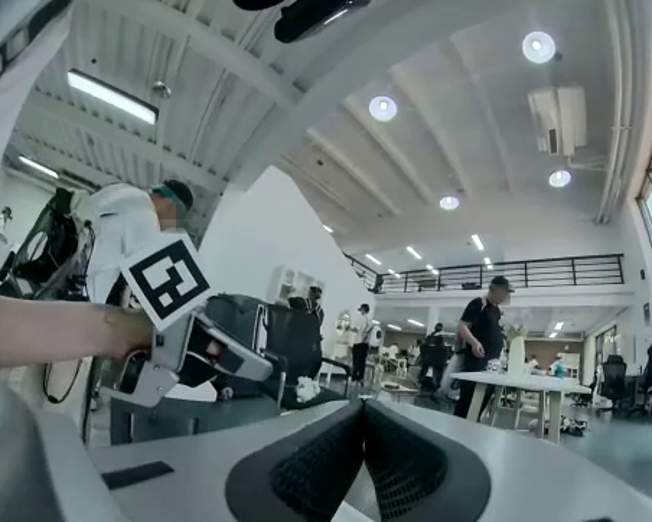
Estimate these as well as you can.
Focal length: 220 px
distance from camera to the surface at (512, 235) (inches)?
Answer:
The surface at (512, 235) sits about 174.1in away.
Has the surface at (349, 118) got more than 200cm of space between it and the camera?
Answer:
yes
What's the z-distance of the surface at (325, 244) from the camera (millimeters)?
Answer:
Its depth is about 4608mm.
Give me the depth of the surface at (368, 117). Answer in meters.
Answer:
4.747m.
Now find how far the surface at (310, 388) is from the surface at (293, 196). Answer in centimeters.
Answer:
That's roughly 362.6cm.
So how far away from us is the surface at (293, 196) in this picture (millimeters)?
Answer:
The camera is 4132mm from the surface at (293, 196).
